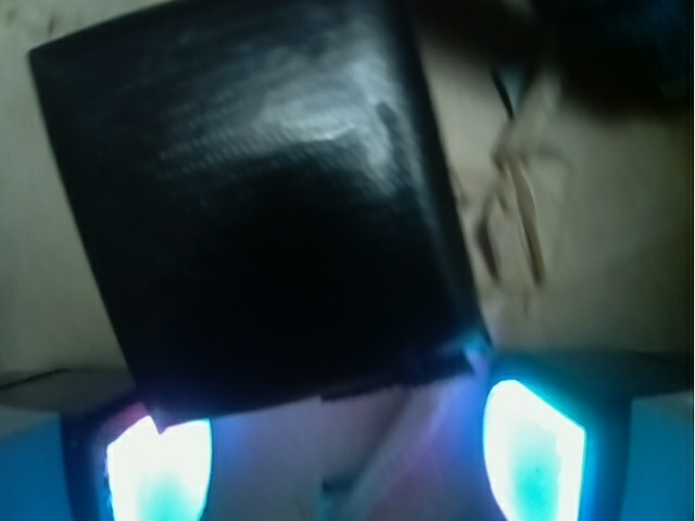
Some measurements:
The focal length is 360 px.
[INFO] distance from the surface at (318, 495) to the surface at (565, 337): 5.3 centimetres
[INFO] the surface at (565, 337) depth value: 6.3 centimetres
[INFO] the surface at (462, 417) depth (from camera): 6.3 centimetres
